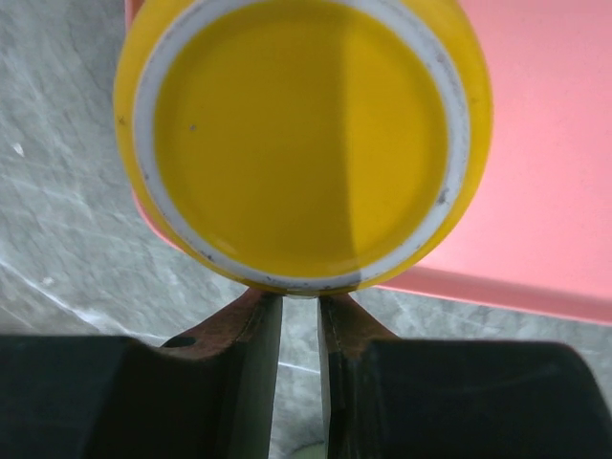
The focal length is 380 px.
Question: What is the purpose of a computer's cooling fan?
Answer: A computer's cooling fan moves air to carry heat away from the internal components.

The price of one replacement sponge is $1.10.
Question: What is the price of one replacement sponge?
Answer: The price of one replacement sponge is $1.10.

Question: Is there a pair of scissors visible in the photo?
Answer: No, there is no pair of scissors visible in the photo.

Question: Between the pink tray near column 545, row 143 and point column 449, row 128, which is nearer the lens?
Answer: That would be point column 449, row 128.

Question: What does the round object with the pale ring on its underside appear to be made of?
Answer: It appears to be made of glazed ceramic.

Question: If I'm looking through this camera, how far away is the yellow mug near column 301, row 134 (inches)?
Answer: About 3.2 in.

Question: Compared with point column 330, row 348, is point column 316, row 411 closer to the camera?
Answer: No.

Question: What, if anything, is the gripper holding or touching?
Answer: The gripper appears to be holding a round yellow item, possibly a dish or cup, by its edge.

